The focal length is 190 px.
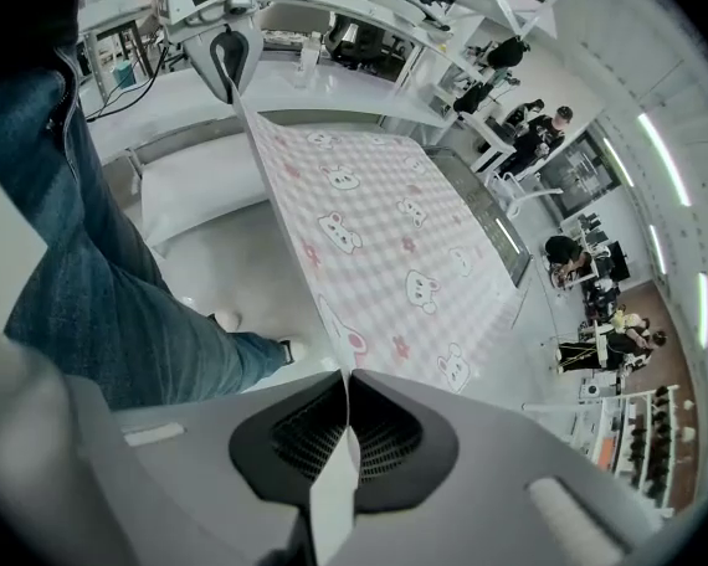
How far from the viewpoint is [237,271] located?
91.5cm

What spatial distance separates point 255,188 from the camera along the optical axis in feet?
2.806

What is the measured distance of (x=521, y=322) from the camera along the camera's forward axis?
145.2 cm

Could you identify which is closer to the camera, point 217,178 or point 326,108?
point 326,108

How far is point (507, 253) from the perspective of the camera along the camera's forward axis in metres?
0.562

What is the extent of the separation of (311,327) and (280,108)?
97.3 cm

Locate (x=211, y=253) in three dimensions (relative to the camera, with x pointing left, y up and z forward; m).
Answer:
(0.779, 0.155, 0.888)

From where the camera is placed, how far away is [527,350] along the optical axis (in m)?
1.372

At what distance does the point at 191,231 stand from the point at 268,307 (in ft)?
2.146

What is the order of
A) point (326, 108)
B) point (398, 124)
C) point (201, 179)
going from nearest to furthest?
point (326, 108) → point (201, 179) → point (398, 124)

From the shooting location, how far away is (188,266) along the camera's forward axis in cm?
82.0

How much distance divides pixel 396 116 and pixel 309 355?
1335 mm

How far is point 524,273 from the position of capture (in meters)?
0.563

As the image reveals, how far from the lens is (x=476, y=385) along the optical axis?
108.1 centimetres

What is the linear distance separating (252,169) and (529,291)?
2.783 meters

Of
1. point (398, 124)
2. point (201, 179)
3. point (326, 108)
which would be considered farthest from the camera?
point (398, 124)

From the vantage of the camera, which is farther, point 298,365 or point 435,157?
point 298,365

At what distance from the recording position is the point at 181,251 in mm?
823

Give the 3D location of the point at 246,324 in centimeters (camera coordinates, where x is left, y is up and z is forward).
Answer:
(53.0, -20.8, 85.4)

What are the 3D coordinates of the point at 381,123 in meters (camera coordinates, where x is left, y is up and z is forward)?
(-0.250, 1.447, 1.388)

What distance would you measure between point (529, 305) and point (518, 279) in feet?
5.626

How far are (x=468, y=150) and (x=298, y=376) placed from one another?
349.5cm

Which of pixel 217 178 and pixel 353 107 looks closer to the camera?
pixel 353 107
